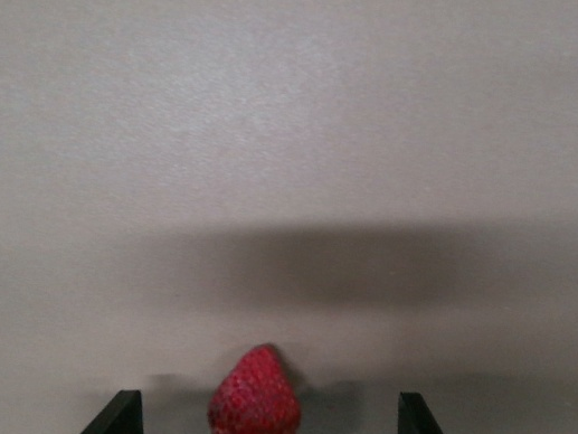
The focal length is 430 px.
(1) what is distance of point (446, 197) to the camera
Report lengths in cm.
Solution: ~14.7 cm
(2) Point (454, 272) — depth (cm)?
Solution: ~14.8 cm
(3) How far is point (454, 272) from point (365, 245) (cm)?
Solution: ~3.3 cm
(4) How far is point (365, 245) from me, looking through this camera (cm)?
Solution: ~14.9 cm
